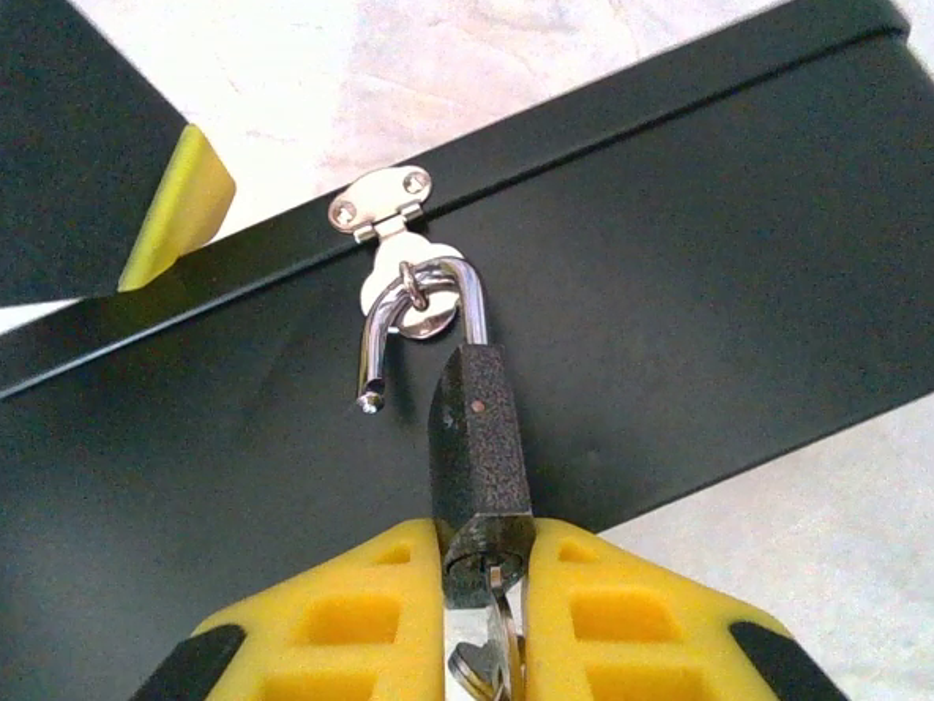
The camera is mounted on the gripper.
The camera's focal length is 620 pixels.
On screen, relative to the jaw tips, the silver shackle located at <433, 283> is higher.
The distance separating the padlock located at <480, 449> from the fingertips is 1.9 centimeters.
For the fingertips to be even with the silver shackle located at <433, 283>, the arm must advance 4.6 centimeters.
